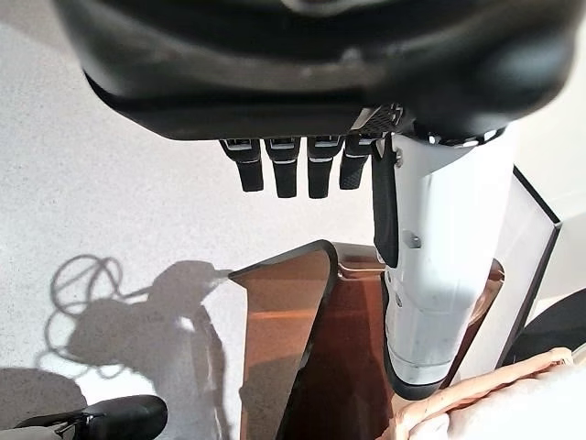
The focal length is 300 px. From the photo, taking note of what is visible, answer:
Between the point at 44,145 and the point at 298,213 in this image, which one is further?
the point at 298,213

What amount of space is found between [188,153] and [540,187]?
158.5cm

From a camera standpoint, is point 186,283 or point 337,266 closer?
point 337,266

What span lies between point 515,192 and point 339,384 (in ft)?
4.93

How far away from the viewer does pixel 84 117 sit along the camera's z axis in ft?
1.82

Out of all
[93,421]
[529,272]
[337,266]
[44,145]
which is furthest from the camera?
[529,272]

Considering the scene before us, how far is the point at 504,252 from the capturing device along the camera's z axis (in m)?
1.12

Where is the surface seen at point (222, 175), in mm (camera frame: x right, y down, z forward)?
(-169, -88, 643)

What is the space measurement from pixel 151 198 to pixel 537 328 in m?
0.68

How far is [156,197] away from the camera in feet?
1.82

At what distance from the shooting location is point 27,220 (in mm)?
446

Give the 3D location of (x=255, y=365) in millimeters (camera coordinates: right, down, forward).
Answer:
(-78, 259, 508)

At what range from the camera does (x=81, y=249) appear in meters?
0.46

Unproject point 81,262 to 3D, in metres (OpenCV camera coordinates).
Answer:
(-0.339, 0.073, 0.456)

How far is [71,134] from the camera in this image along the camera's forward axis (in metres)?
0.53

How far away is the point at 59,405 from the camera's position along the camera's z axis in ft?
1.24

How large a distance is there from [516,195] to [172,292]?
1.54m

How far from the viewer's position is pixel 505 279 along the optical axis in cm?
105.3

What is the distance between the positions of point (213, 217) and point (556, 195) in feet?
5.22

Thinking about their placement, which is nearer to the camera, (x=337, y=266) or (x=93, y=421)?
(x=337, y=266)

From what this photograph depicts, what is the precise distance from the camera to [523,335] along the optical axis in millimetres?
459

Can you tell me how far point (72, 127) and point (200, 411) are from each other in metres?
0.54

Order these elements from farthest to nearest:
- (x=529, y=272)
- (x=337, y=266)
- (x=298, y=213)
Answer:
(x=529, y=272) > (x=298, y=213) > (x=337, y=266)
